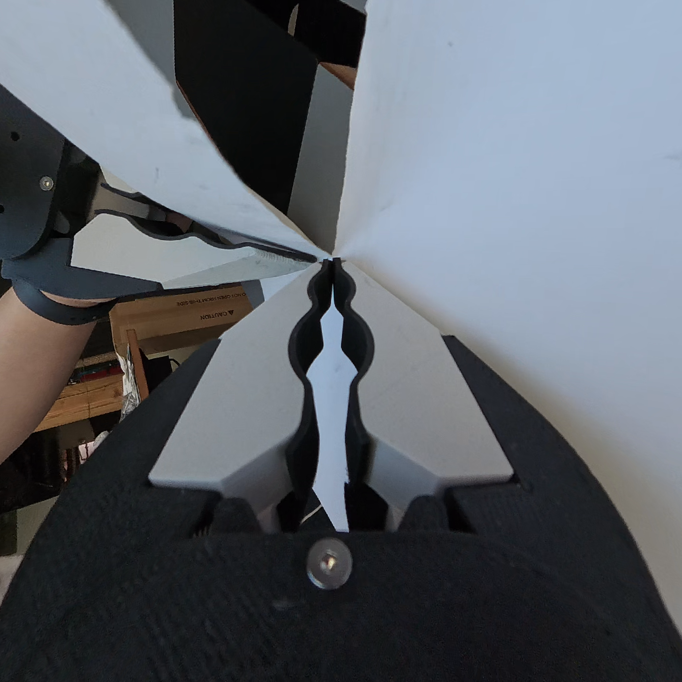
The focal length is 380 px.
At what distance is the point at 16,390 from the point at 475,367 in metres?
0.35

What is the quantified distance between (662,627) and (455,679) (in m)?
0.03

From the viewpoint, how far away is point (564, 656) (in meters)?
0.05

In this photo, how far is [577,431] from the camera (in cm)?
8.7

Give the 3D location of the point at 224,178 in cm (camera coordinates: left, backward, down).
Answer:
(3.8, -11.8, -5.5)

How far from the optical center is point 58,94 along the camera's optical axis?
82mm

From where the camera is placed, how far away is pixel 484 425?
0.251ft

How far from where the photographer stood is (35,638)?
0.166ft

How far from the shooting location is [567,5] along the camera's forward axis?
0.215ft

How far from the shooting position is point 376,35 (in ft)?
0.35

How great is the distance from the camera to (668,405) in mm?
71

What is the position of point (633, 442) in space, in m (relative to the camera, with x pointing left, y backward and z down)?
(-0.058, -0.078, 0.019)

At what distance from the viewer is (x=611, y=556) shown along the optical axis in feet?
0.19

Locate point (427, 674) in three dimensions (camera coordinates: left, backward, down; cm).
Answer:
(-0.9, -4.6, 3.5)

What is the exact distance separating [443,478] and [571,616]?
0.02 meters

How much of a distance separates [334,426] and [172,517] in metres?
0.12

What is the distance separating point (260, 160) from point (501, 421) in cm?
18.7
